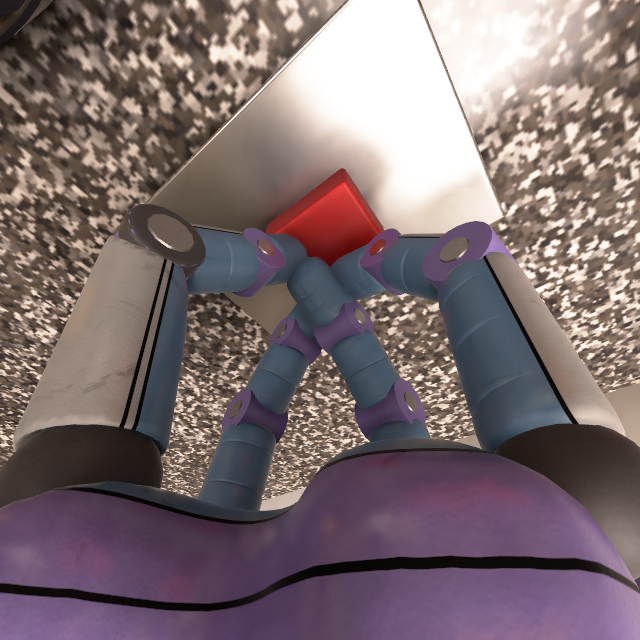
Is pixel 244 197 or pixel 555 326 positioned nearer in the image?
pixel 555 326

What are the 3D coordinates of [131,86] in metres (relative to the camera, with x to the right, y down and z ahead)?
(-0.088, -0.109, 0.152)

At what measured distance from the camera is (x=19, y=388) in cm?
30.3

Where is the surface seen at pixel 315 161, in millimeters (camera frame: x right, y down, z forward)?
(-2, -76, 156)

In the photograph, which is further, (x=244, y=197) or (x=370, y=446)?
(x=244, y=197)

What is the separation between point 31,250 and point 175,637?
0.254 meters

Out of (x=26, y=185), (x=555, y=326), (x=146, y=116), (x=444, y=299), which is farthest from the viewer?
(x=26, y=185)

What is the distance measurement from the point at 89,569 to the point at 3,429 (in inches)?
17.88

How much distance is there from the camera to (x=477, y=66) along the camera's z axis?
0.146m

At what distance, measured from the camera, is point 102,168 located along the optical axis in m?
0.176

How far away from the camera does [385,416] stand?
12.9 centimetres

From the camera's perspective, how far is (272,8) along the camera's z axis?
0.134 metres

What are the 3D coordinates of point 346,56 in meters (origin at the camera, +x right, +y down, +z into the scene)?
(0.011, -0.105, 0.130)

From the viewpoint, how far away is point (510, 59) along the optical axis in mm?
144

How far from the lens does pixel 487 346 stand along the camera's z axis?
0.066 m

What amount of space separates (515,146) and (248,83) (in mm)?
136

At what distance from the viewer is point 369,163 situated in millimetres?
156

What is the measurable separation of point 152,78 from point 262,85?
0.183 feet

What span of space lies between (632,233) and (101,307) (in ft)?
0.894

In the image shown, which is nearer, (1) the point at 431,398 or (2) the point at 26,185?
(2) the point at 26,185

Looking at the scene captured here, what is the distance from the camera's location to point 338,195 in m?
0.144

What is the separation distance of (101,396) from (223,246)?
0.203ft

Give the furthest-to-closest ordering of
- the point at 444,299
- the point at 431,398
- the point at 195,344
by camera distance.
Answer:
the point at 431,398
the point at 195,344
the point at 444,299
